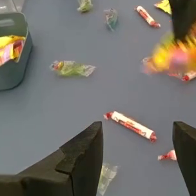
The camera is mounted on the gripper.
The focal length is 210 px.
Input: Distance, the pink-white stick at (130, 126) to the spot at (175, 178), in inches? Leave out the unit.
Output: 3.4
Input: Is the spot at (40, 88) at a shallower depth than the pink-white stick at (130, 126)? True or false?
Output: False
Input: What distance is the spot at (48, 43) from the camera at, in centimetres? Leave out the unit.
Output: 43.6
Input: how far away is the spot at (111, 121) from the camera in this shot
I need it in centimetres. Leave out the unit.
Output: 30.0
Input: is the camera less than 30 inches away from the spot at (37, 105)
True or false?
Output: True
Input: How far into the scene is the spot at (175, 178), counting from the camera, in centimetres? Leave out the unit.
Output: 23.8
